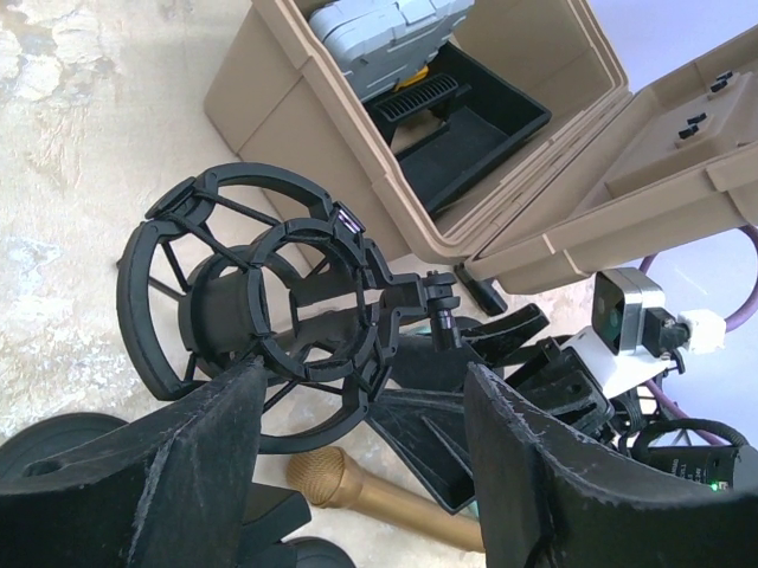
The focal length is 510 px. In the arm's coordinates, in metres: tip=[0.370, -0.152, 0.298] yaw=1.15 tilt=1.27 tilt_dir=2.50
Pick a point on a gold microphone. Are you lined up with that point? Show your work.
Gold microphone: pixel (327, 476)
Spot straight below the gripper: (335, 380)
Offset right in the image ≈ 0.126 m
Offset up in the image ≈ -0.028 m
Image right, in the arm's axes = (cos(yaw), sin(yaw)) = (cos(1.15), sin(1.15)) = (0.408, 0.913)
Image up, in the arm's axes = (-sin(yaw), cos(yaw)) = (-0.913, 0.408)
Move = offset right × image right + offset up × image up = 0.126 × (0.408, 0.913) + (-0.028) × (-0.913, 0.408) = (0.077, 0.104) m
Target = tip + move = (0.370, -0.152) + (0.077, 0.104) = (0.447, -0.048) m
Length of the move = √(0.077² + 0.104²) = 0.129 m
Lined up (within 0.02 m)? 0.129 ≥ 0.02, so no
